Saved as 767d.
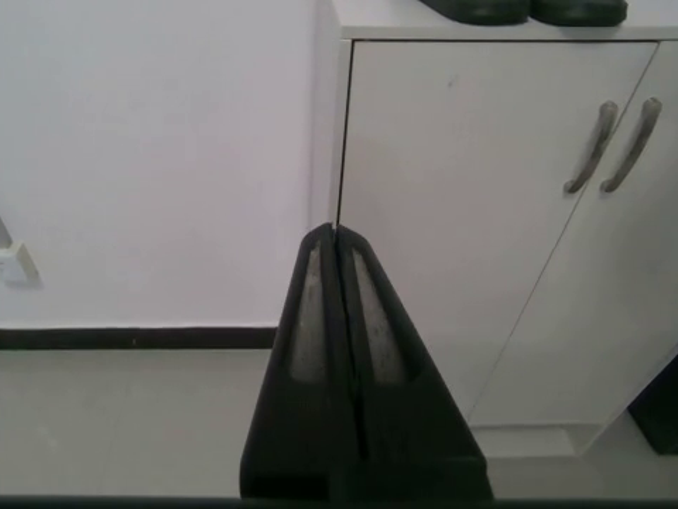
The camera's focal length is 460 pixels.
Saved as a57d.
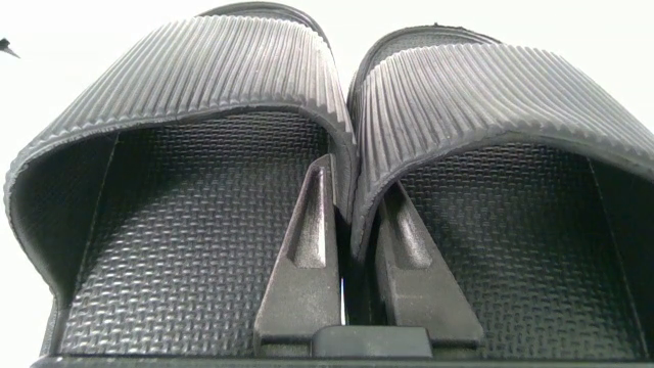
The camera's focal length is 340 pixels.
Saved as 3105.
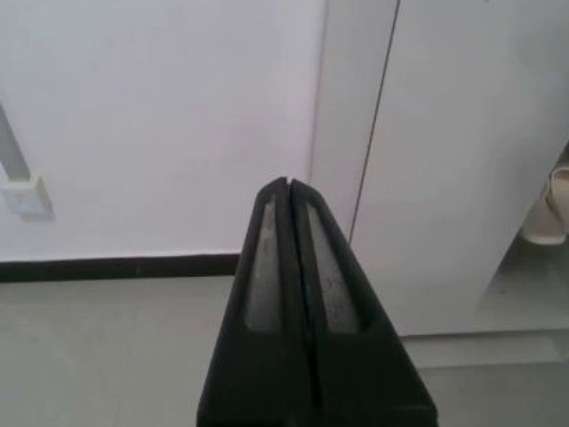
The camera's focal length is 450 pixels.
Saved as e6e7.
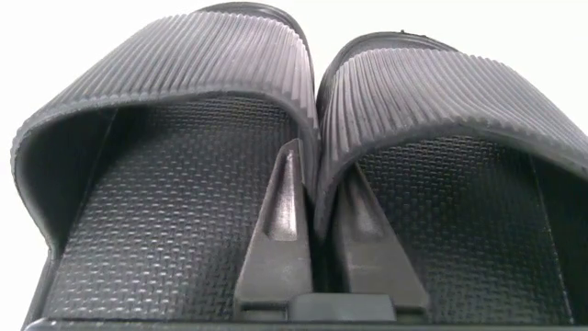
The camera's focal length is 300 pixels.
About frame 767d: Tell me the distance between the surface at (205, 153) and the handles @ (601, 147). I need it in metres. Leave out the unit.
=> 0.429
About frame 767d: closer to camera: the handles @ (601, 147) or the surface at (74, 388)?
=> handles @ (601, 147)
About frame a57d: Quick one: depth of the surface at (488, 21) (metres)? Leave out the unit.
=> 0.292
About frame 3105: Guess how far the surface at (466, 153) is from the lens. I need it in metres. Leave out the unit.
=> 0.453
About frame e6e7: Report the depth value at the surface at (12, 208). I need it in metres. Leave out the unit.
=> 0.177
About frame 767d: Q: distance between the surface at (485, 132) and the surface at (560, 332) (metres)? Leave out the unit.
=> 0.283
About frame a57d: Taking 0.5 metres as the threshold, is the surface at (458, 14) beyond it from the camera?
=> no
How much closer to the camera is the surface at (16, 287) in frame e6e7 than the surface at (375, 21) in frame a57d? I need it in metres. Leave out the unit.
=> 0.164
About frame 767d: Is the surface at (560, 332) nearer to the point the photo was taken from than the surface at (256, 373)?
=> yes
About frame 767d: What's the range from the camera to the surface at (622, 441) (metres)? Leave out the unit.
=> 0.790
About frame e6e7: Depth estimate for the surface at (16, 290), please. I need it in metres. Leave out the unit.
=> 0.152
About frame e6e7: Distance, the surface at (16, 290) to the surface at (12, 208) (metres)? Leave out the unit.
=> 0.053
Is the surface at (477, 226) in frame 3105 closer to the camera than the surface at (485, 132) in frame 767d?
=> no
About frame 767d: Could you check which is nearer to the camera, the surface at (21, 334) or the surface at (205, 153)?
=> surface at (205, 153)
